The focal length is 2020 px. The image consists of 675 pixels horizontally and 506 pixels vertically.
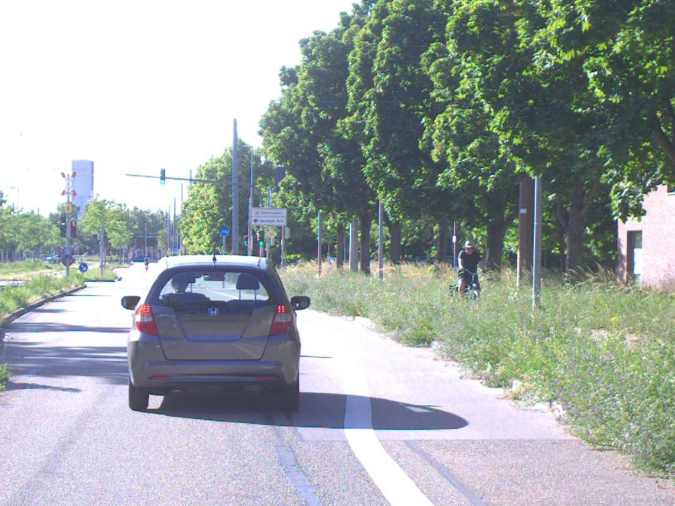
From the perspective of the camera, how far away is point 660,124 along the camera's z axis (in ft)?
115

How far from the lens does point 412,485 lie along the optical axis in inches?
524

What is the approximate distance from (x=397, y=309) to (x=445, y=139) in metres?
19.0

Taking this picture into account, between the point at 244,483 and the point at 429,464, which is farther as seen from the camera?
the point at 429,464

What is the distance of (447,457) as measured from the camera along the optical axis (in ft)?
49.4

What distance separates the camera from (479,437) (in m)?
16.7

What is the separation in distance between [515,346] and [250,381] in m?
7.13

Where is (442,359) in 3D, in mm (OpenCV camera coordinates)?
(1481, 1497, 28754)

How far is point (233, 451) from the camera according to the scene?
15.4 meters

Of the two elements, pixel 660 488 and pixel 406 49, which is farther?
pixel 406 49

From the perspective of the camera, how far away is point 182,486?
1298 centimetres

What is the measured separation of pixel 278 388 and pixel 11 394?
3.86 metres

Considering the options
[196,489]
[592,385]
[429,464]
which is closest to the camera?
[196,489]

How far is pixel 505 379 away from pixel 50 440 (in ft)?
27.6

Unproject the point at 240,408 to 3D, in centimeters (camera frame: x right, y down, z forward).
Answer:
(-95, 150, 1970)

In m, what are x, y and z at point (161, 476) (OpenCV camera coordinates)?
(-1.19, 1.50, 13.68)

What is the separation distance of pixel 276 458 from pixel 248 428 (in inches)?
102

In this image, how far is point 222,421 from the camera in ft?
59.7

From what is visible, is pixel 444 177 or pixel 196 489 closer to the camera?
pixel 196 489

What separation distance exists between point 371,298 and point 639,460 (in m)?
31.9

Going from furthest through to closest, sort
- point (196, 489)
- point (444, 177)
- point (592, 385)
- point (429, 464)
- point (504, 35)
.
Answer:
point (444, 177) → point (504, 35) → point (592, 385) → point (429, 464) → point (196, 489)

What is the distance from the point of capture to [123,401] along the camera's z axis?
20.6 meters

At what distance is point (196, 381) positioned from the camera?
1850cm
